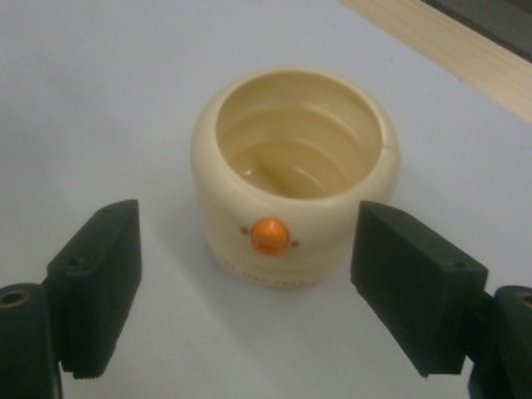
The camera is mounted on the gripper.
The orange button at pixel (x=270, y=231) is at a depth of 6.3 inches.
